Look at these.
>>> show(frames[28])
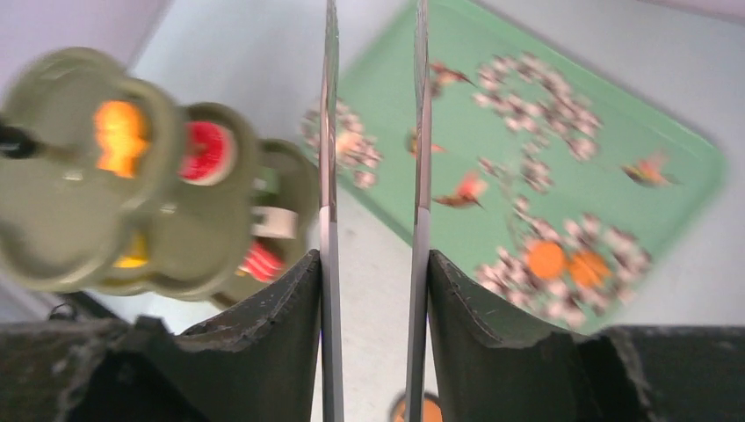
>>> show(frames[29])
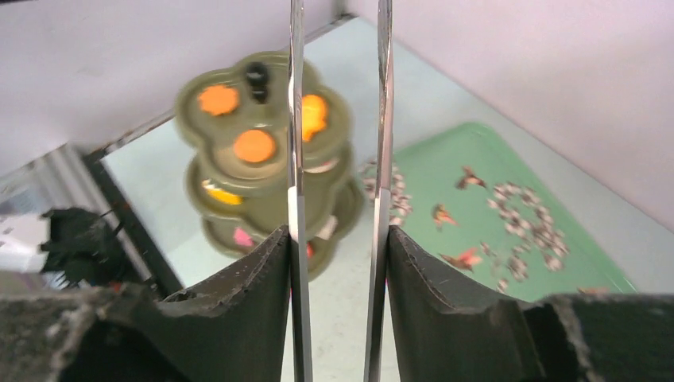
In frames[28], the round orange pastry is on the right.
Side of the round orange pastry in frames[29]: left.
